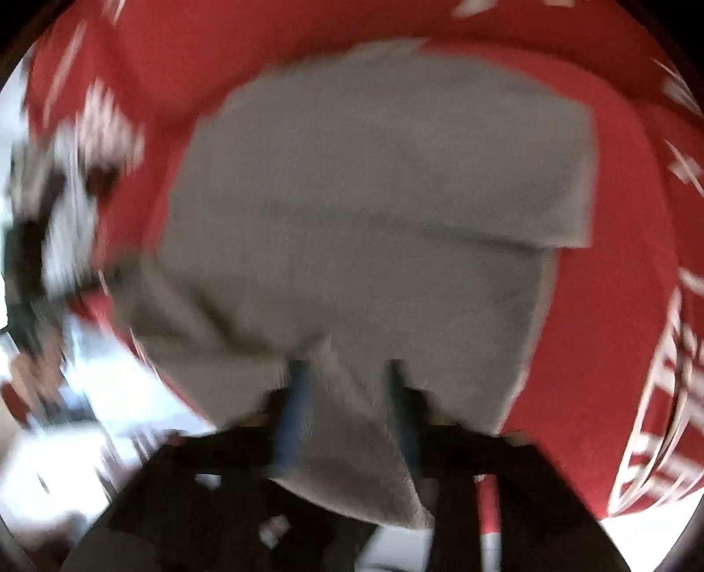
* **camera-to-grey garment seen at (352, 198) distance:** 200 millimeters.
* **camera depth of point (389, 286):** 184 millimeters.
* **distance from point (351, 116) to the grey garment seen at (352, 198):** 88 millimeters.
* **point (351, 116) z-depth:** 206 millimeters.
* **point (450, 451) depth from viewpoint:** 64 millimeters.
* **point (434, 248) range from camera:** 173 millimeters.
